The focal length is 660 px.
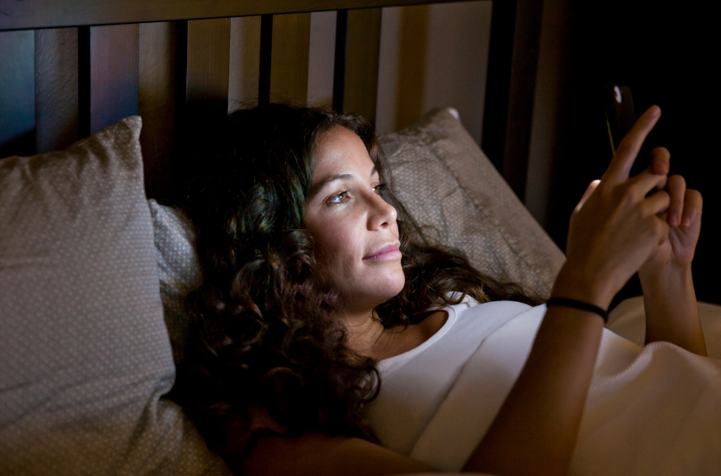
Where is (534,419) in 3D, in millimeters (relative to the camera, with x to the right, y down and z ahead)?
(186, 195, 708)

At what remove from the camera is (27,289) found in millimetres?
742

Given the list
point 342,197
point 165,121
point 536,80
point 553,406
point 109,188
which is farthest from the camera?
point 536,80

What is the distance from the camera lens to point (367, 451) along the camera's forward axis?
0.79m

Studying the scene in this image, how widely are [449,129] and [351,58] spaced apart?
0.28 m

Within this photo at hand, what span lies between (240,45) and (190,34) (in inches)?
9.9

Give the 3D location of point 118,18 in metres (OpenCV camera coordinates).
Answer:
(-0.38, -0.35, 1.05)

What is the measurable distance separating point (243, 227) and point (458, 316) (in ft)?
1.23

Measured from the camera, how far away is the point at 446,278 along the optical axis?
122 cm

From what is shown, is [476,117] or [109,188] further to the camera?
[476,117]

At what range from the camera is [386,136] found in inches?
56.1

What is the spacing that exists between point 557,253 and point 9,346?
1156mm

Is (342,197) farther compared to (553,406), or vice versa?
(342,197)

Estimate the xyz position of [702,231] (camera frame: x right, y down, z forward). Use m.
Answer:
(0.96, -0.02, 1.87)

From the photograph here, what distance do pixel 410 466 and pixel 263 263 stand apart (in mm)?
388

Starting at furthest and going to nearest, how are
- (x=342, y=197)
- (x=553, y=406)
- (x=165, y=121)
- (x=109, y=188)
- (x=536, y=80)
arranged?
1. (x=536, y=80)
2. (x=165, y=121)
3. (x=342, y=197)
4. (x=109, y=188)
5. (x=553, y=406)

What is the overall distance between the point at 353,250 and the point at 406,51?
114 centimetres

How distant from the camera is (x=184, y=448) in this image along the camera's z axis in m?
0.83

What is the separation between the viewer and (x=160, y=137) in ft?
4.06

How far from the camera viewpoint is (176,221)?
99cm

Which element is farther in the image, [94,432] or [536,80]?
[536,80]

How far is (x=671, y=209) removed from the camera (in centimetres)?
83

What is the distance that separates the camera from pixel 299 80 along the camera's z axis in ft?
4.63
